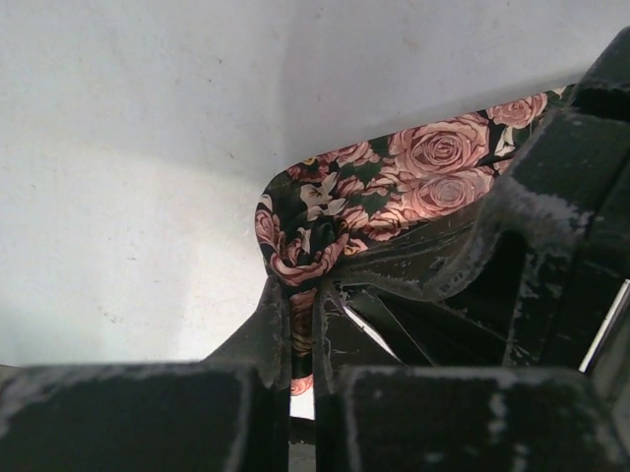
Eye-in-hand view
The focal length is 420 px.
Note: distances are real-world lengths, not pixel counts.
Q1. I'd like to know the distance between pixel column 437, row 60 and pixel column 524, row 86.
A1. Roughly 0.037 m in a straight line.

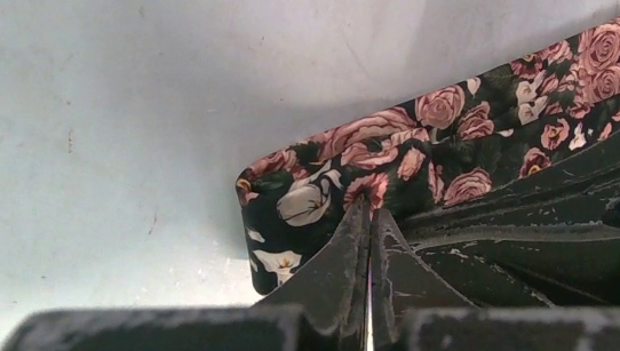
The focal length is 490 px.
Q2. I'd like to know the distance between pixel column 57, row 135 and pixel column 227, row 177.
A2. Roughly 0.044 m in a straight line.

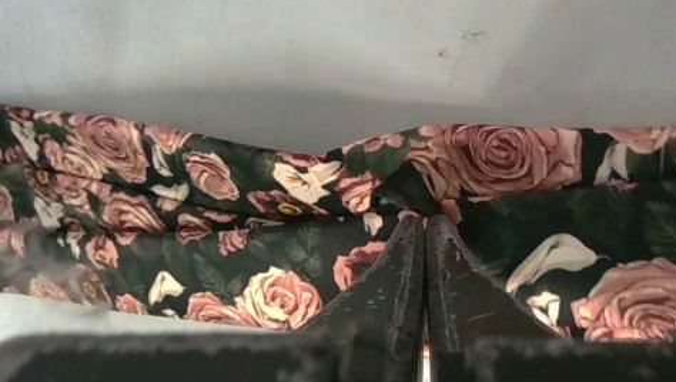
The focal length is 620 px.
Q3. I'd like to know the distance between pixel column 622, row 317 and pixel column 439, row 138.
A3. Roughly 0.056 m in a straight line.

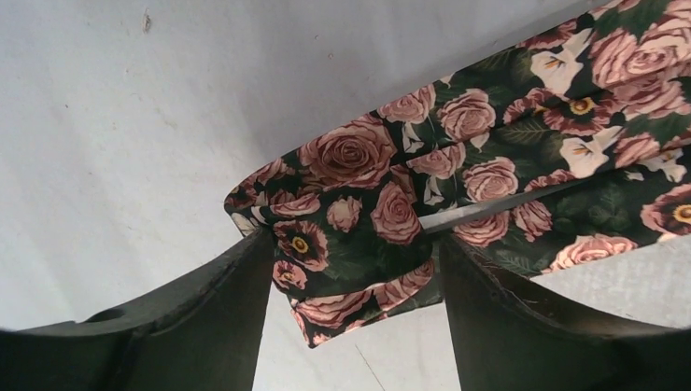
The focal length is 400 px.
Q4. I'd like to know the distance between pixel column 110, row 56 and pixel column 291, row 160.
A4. Roughly 0.099 m in a straight line.

